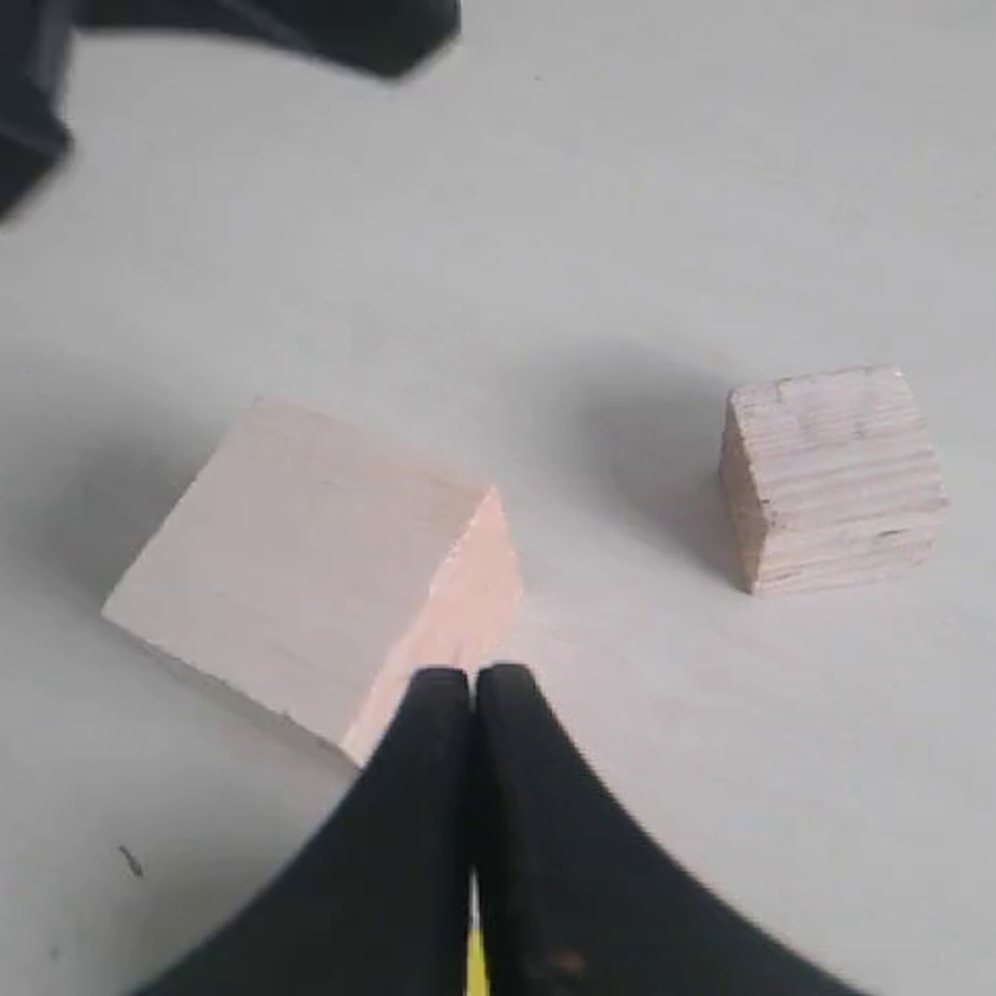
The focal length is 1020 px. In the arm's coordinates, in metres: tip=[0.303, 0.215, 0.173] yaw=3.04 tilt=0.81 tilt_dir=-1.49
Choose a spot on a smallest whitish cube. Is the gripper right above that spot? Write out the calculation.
Smallest whitish cube: at (828, 461)
Where the gripper would land: (570, 864)
Gap right in the picture ~ 0.081 m
Gap up in the picture ~ 0.106 m
Picture right, in the arm's axes = (cos(yaw), sin(yaw)) = (cos(3.04), sin(3.04)) = (-0.995, 0.101)
Picture up, in the arm's axes = (-sin(yaw), cos(yaw)) = (-0.101, -0.995)
Move = gap right * picture right + gap up * picture up = 0.081 * (-0.995, 0.101) + 0.106 * (-0.101, -0.995) = (-0.091, -0.097) m
Target = tip + move = (0.303, 0.215) + (-0.091, -0.097) = (0.212, 0.118) m
Length of the move = sqrt((-0.091)**2 + (-0.097)**2) = 0.133 m
Lined up (within 0.02 m)? 0.133 >= 0.02, so no
